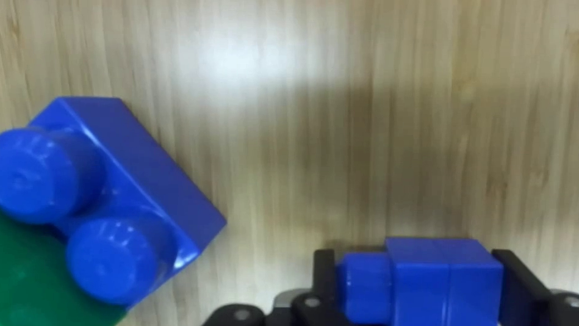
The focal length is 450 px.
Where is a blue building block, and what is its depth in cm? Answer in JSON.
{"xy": [80, 174], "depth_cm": 12.4}
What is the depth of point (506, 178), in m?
0.176
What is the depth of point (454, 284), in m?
0.150
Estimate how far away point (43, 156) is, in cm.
11.7
